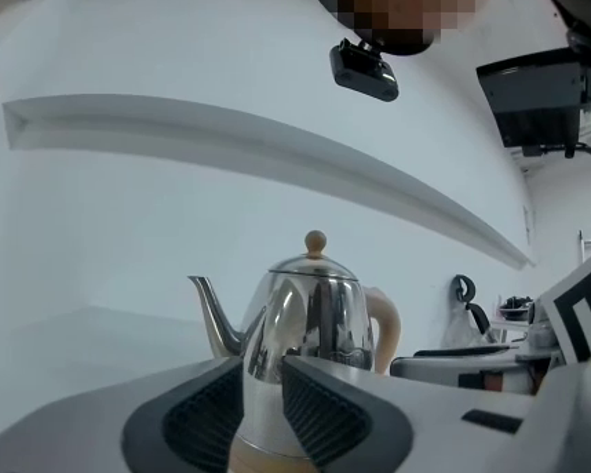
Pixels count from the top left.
In camera coordinates, the surface at (138, 235) has a depth of 59.8 cm.
Comparing how far the surface at (408, 128) and the long white ledge seen at (236, 146) are from the camera, the nearer is the long white ledge seen at (236, 146).
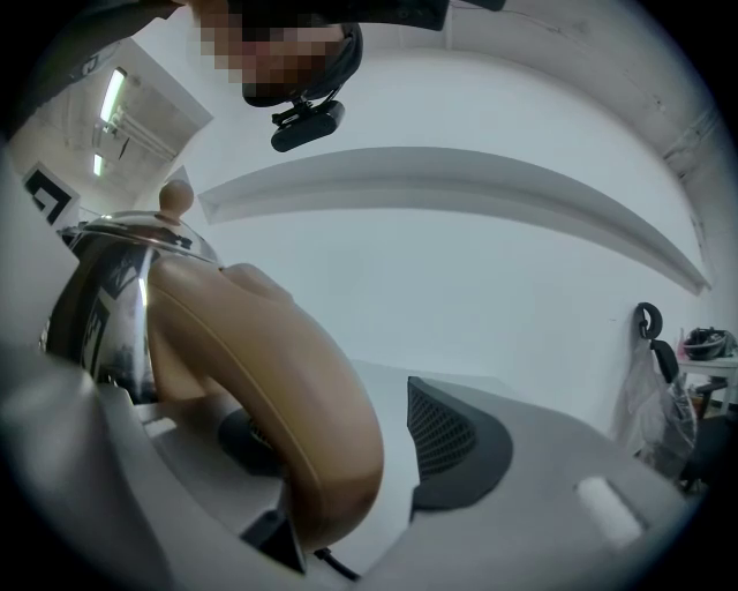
In camera coordinates, the surface at (377, 210) has a depth of 65.0 cm.
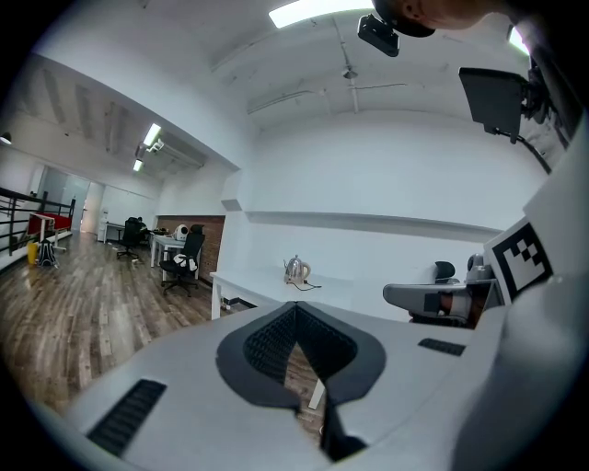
In camera coordinates, the surface at (284, 116) has a depth of 186.9 cm.
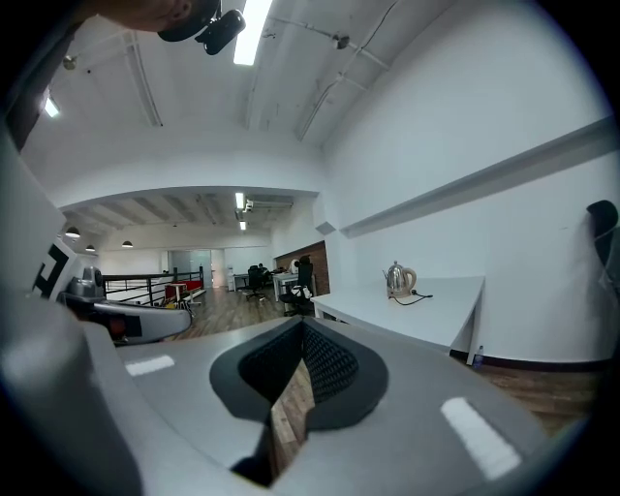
In camera coordinates, the surface at (290, 118) has a depth of 189.9 cm.
